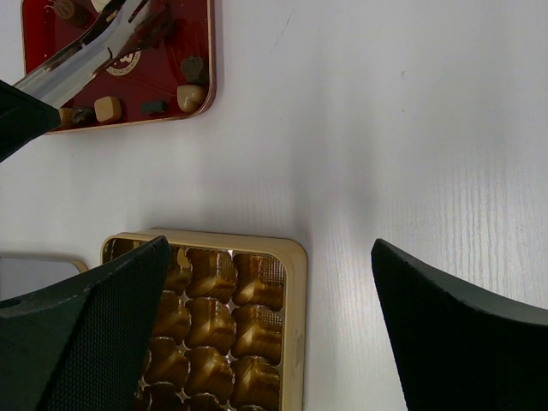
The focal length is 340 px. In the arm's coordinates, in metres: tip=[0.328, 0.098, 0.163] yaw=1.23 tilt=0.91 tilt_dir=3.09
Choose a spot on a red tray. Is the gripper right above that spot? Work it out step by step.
Red tray: pixel (152, 76)
Where the gripper would land: (332, 223)
Gap right in the picture ≈ -0.181 m
Gap up in the picture ≈ 0.145 m
Picture right, in the arm's axes = (cos(yaw), sin(yaw)) = (cos(1.23), sin(1.23)) = (0.334, 0.942)
Picture up, in the arm's axes = (-sin(yaw), cos(yaw)) = (-0.942, 0.334)
Move = gap right × picture right + gap up × picture up = -0.181 × (0.334, 0.942) + 0.145 × (-0.942, 0.334) = (-0.197, -0.122) m
Goal = tip + move = (0.328, 0.098) + (-0.197, -0.122) = (0.131, -0.024) m
Length of the move = √((-0.197)² + (-0.122)²) = 0.232 m
Lined up (within 0.02 m)? 0.232 ≥ 0.02, so no
